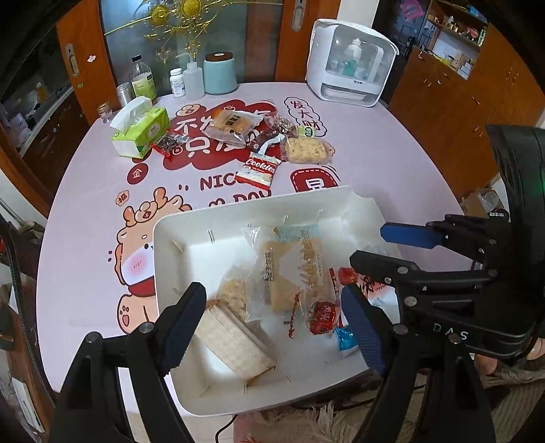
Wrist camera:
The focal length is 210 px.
Work out how far the green tissue box located at 141,131 is from the camera's viewpoint.
36.6cm
Can you tell me which is farther away, the white appliance located at 350,78 or the tan wafer pack located at 235,341?
the white appliance
Distance of the cake pack located at 233,124 from the lens?
41.7cm
Would you say the white tray located at 170,239 lies more than 10cm from where the camera is? Write 1 for yes and 0 for no.
1
